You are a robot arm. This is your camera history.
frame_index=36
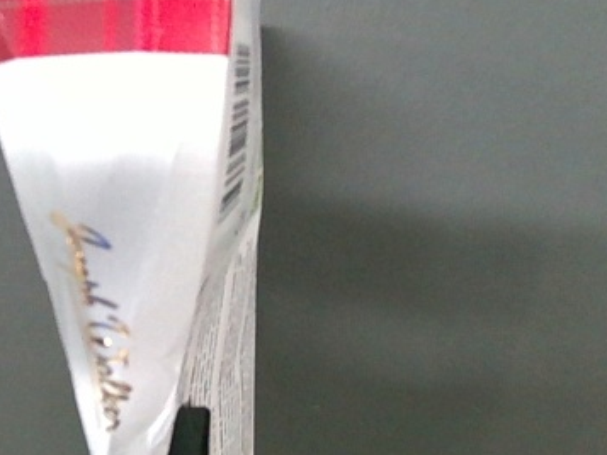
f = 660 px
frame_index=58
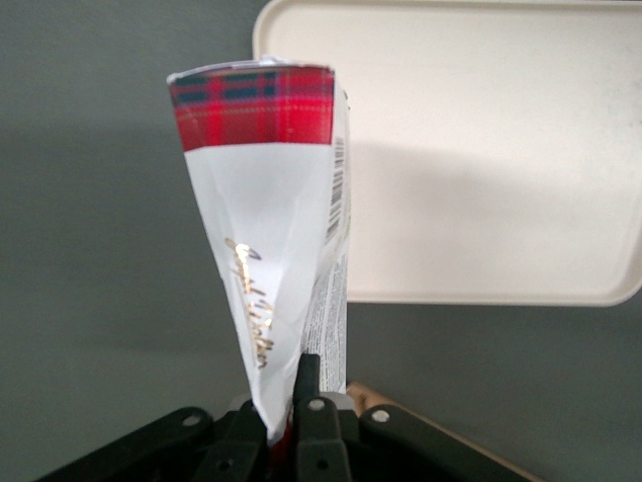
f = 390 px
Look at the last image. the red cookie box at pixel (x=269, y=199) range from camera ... 9.8 cm
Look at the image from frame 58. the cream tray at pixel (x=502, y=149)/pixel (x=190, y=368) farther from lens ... Pixel (x=190, y=368)
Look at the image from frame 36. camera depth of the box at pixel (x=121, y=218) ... 9.4 cm
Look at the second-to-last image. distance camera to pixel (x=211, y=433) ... 15.0 cm
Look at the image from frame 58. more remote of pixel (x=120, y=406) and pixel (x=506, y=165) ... Pixel (x=120, y=406)
